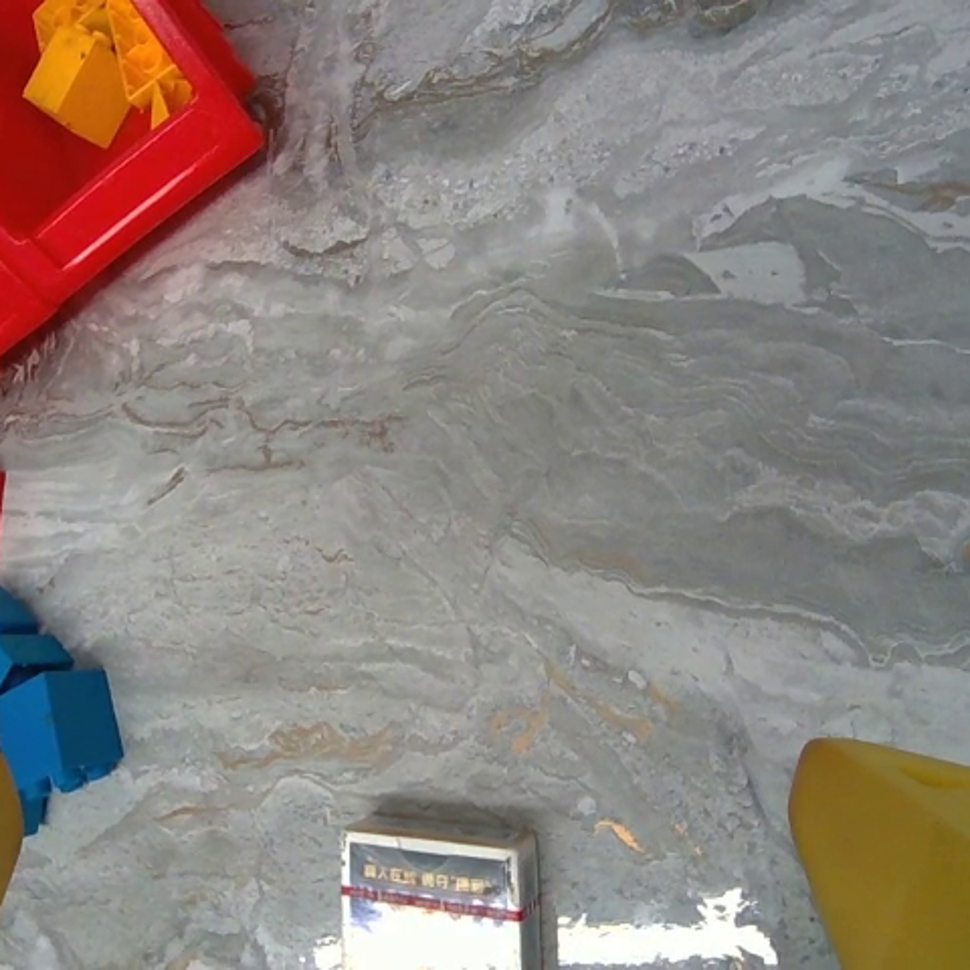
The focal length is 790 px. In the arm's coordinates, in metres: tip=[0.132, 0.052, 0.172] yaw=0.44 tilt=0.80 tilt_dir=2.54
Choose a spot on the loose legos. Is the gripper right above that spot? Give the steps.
Loose legos: pixel (11, 698)
Spot straight below the gripper: (658, 707)
Error right in the image ≈ -0.243 m
Error up in the image ≈ 0.004 m
Image right, in the arm's axes = (cos(yaw), sin(yaw)) = (cos(0.44), sin(0.44)) = (0.905, 0.426)
Image up, in the arm's axes = (-sin(yaw), cos(yaw)) = (-0.426, 0.905)
Move = error right × image right + error up × image up = -0.243 × (0.905, 0.426) + 0.004 × (-0.426, 0.905) = (-0.222, -0.100) m
Target = tip + move = (0.132, 0.052) + (-0.222, -0.100) = (-0.090, -0.048) m
Distance to move = √((-0.222)² + (-0.100)²) = 0.243 m
Lined up (within 0.02 m)? 0.243 ≥ 0.02, so no
